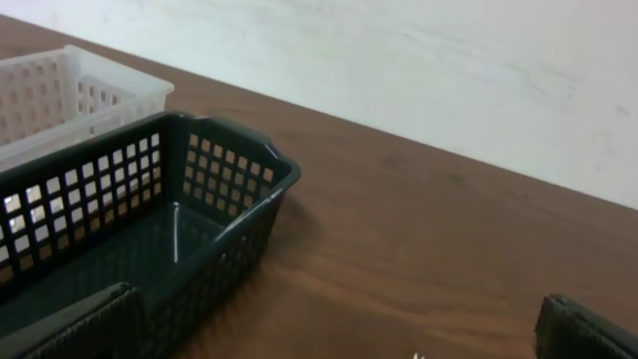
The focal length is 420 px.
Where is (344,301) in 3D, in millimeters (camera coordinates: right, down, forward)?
(20, 96, 327)

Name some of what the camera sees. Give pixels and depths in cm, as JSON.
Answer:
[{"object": "black basket", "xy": [99, 242], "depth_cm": 32.3}]

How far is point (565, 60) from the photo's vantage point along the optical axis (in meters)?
0.494

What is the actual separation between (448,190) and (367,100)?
172 mm

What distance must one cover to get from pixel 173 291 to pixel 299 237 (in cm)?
17.2

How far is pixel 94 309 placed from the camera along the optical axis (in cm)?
8.3

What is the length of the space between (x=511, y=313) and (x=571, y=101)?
31.3 cm

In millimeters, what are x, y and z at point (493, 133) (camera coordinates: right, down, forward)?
(241, -63, 561)

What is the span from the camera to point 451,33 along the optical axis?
1.676ft

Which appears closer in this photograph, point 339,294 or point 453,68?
point 339,294

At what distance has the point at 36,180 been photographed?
255 millimetres

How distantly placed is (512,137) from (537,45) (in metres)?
0.125

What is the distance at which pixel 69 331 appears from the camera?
0.075 metres

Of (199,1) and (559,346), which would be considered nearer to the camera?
(559,346)

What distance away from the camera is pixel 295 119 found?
578mm

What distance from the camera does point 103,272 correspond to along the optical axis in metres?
0.303

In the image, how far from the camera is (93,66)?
385mm

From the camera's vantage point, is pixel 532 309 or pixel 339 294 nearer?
pixel 339 294
